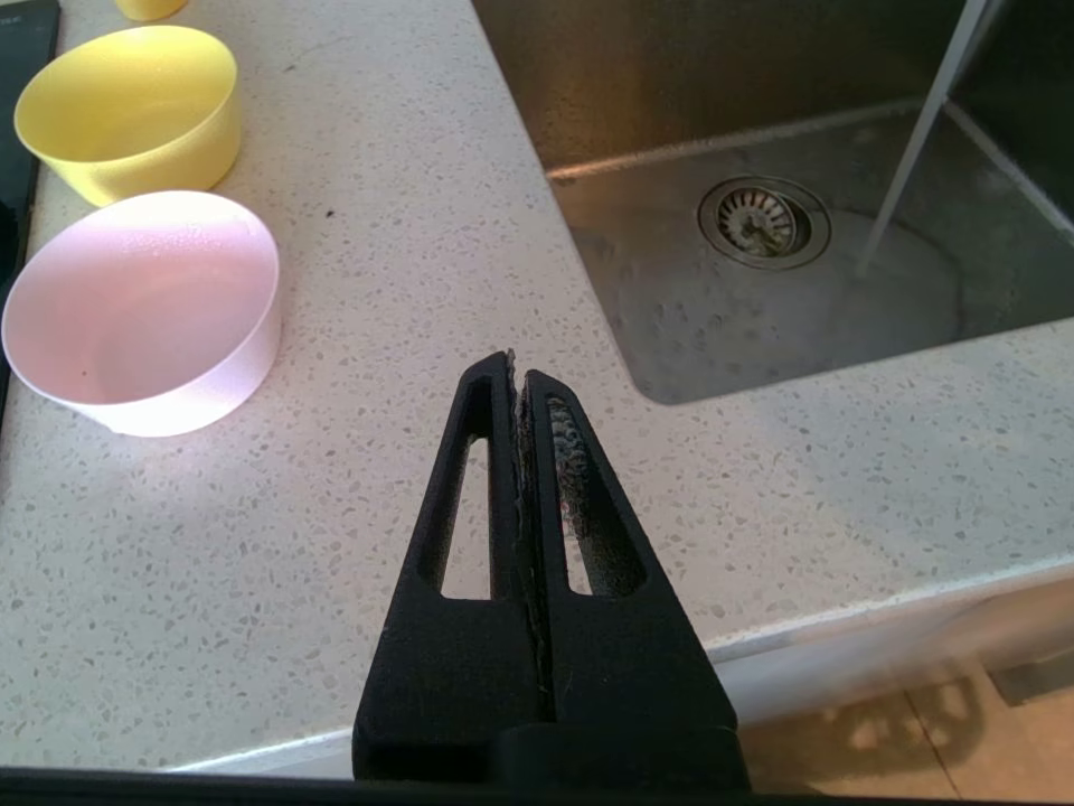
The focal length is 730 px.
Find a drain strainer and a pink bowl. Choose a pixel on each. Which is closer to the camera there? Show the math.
Drain strainer: at (764, 225), depth ≈ 64.3 cm
Pink bowl: at (142, 303), depth ≈ 37.0 cm
Comparison: 37.0 < 64.3
Closer: pink bowl
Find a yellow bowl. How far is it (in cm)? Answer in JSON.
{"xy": [128, 110], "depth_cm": 43.3}
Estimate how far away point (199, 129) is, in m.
0.370
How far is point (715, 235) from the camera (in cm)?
64.2
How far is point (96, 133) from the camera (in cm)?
42.9
